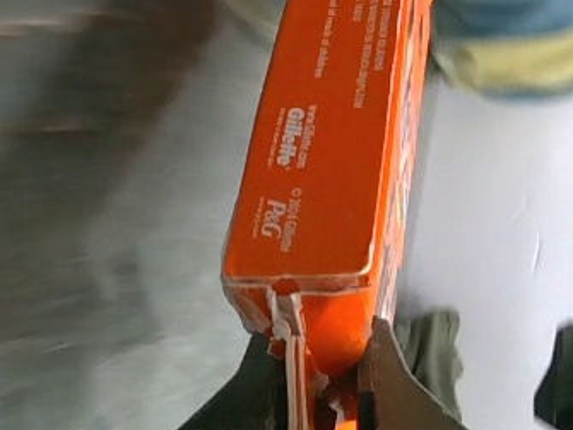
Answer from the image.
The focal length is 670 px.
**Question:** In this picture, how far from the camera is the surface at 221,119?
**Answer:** ~8.8 in

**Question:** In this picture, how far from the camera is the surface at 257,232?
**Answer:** ~4.0 in

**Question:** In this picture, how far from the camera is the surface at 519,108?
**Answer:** ~35.5 in

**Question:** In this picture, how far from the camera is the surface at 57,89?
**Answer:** ~5.6 in

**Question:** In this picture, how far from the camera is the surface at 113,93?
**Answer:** ~6.4 in

